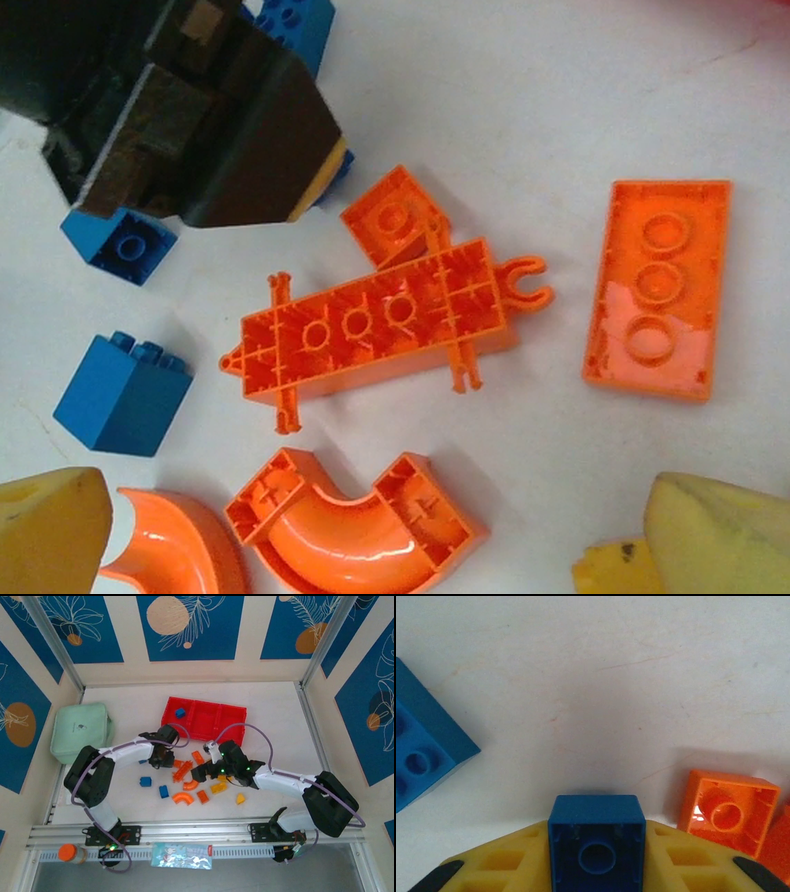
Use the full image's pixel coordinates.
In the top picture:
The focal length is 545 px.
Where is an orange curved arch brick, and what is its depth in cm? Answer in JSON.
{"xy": [353, 525], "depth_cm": 17.3}
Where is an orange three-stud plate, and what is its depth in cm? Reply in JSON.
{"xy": [656, 287], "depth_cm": 15.8}
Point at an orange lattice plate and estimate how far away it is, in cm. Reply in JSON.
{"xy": [373, 318], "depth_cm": 18.1}
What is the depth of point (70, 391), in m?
0.223
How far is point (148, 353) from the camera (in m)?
0.221
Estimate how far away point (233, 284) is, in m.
0.245
